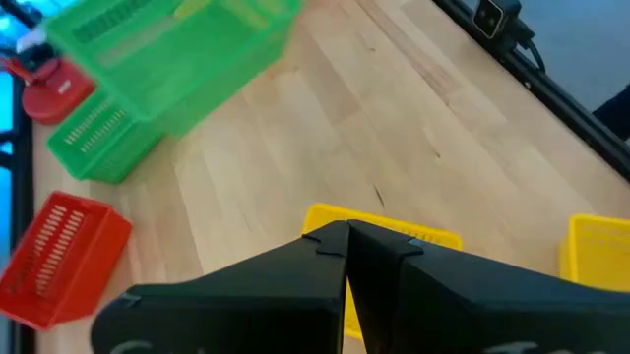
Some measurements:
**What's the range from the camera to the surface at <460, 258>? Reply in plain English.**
From where the picture was taken, the surface at <460, 258> is about 6.6 cm away.

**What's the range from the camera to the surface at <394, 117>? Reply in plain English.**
From where the picture was taken, the surface at <394, 117> is about 43.1 cm away.

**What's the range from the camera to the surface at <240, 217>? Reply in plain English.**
From where the picture was taken, the surface at <240, 217> is about 42.1 cm away.

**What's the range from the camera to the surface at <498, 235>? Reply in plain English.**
From where the picture was taken, the surface at <498, 235> is about 34.2 cm away.

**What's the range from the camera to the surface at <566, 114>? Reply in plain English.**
From where the picture was taken, the surface at <566, 114> is about 37.7 cm away.

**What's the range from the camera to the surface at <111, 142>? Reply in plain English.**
From where the picture was taken, the surface at <111, 142> is about 46.0 cm away.

